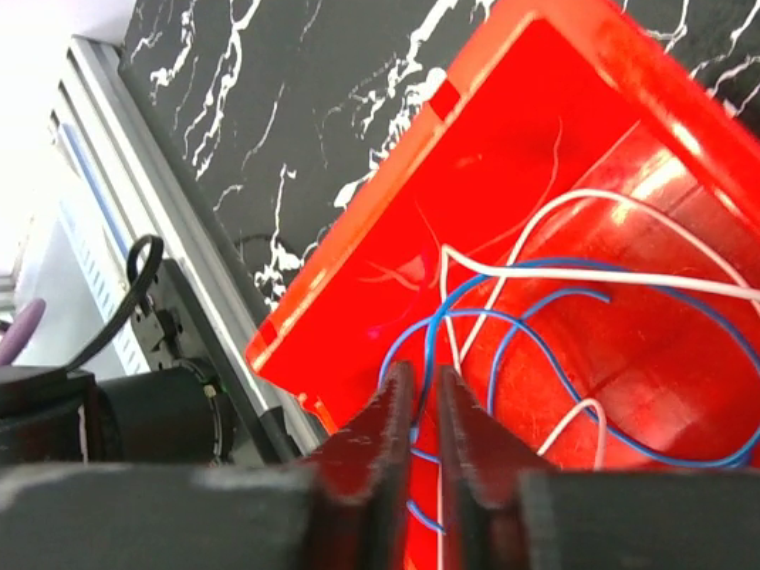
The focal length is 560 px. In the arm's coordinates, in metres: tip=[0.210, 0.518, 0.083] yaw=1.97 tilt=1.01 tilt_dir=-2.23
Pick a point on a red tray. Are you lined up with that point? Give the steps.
Red tray: pixel (558, 90)
Where the gripper would land if lowered straight down: (535, 350)
Gap right in the image ≈ 0.038 m
Gap up in the image ≈ 0.069 m
Image right, in the arm's axes = (cos(yaw), sin(yaw)) = (cos(1.97), sin(1.97)) = (-0.389, 0.921)
Image up, in the arm's axes = (-sin(yaw), cos(yaw)) = (-0.921, -0.389)
Move = gap right × image right + gap up × image up = 0.038 × (-0.389, 0.921) + 0.069 × (-0.921, -0.389) = (-0.078, 0.008) m
Goal = tip + move = (0.210, 0.518) + (-0.078, 0.008) = (0.132, 0.526) m
Distance to move = √((-0.078)² + 0.008²) = 0.078 m
Lined up (within 0.02 m)? 0.078 ≥ 0.02, so no
